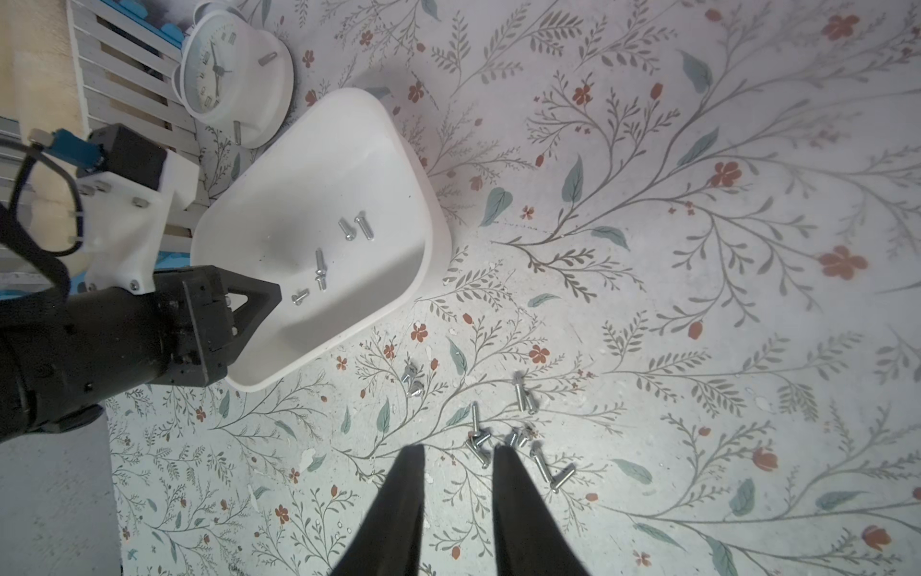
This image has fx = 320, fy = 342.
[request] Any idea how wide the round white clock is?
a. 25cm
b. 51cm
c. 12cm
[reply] c
